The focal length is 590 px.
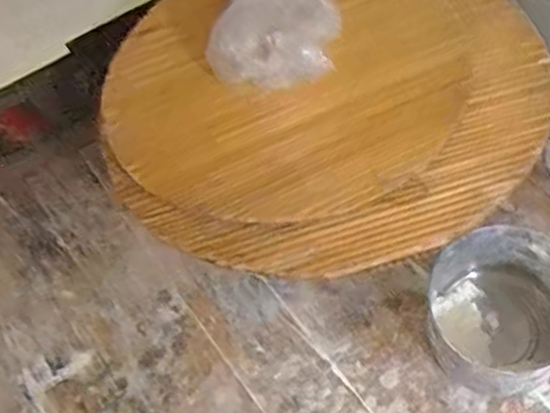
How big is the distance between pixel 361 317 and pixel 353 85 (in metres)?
0.24

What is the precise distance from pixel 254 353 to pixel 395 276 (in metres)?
0.17

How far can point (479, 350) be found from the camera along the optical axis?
0.57m

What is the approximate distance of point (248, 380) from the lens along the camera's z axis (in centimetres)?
60.6

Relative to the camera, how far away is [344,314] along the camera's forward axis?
61.7 centimetres

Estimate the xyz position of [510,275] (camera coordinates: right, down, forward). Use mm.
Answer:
(249, 74, 587)

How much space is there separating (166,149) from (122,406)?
263 millimetres

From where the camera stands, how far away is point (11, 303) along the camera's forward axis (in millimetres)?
732

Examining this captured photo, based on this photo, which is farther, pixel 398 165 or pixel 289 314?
pixel 289 314

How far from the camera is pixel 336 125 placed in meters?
0.55

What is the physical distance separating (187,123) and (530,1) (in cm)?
54.4

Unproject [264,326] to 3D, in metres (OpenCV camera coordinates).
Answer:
(-0.008, 0.125, 0.629)

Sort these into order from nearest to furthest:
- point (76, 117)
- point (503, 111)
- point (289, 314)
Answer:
point (503, 111), point (289, 314), point (76, 117)

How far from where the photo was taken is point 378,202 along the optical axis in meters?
0.50

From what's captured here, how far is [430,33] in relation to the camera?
1.973 feet

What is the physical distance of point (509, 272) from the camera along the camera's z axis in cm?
58.8

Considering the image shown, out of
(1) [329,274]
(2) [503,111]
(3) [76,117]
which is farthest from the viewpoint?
(3) [76,117]

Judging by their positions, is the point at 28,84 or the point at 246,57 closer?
the point at 246,57

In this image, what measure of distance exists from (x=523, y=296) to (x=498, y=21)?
29.4 cm

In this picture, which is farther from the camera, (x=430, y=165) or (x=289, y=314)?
(x=289, y=314)

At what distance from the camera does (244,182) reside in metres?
0.54

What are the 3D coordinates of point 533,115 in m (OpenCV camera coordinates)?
(0.249, -0.089, 0.532)

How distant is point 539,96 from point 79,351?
545 millimetres
